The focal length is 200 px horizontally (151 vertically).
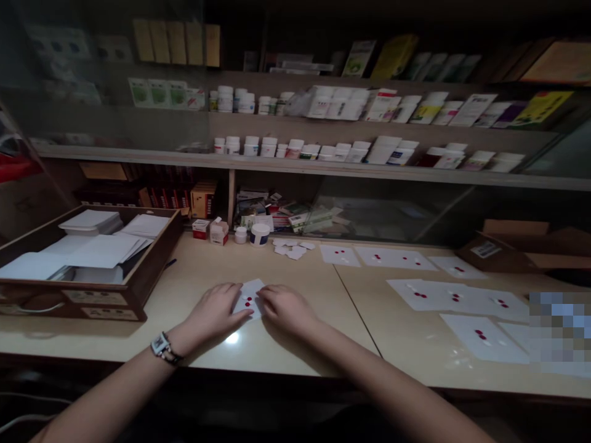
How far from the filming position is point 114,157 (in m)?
0.366

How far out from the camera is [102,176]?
18.59 inches

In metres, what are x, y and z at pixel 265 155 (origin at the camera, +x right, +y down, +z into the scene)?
(-0.076, -0.219, 0.485)

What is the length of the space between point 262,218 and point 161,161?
37.9cm

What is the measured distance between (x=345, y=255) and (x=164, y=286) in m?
0.511

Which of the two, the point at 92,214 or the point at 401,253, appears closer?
the point at 92,214

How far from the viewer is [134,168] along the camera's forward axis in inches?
20.79

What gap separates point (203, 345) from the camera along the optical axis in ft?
0.935

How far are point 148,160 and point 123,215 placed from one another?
0.830ft

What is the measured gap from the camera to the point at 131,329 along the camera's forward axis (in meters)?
0.289

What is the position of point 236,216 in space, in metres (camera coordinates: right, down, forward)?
(-0.211, -0.021, 0.667)

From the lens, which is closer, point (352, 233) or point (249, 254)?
point (249, 254)

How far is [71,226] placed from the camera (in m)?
0.365

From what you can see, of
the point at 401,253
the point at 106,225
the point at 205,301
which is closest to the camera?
the point at 205,301

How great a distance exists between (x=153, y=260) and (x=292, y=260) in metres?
0.360

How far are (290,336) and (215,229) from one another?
35.4 centimetres

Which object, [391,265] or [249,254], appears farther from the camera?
[391,265]

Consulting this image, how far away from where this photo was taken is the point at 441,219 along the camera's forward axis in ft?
2.814

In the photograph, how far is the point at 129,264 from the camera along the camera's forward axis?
32.5 cm

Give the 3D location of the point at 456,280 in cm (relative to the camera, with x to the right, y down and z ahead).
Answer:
(40.9, 21.2, 67.3)

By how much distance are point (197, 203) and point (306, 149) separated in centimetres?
40.2

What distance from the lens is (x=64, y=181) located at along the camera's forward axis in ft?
1.299

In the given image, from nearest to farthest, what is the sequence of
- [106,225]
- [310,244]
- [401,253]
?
[106,225] < [310,244] < [401,253]
